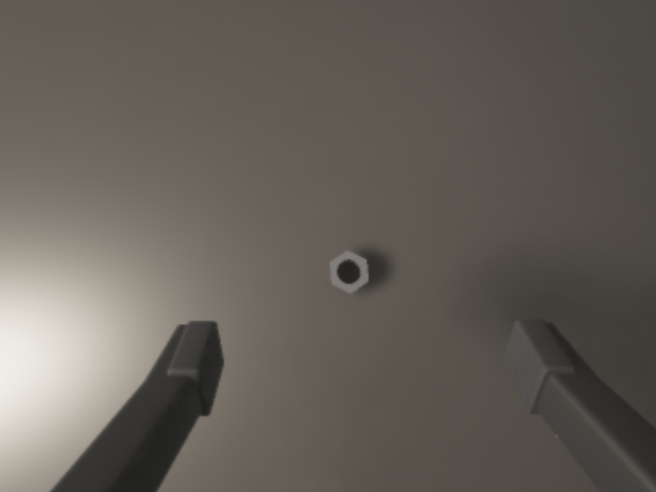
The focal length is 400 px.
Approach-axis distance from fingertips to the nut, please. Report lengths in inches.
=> 2.6 in
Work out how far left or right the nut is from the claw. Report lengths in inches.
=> 0.1 in left
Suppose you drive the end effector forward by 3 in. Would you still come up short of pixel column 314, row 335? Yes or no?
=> No
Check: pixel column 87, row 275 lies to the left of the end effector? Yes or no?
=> Yes
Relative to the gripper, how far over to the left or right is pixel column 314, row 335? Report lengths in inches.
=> 0.6 in left
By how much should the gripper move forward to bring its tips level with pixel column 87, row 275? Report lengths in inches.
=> 2.9 in
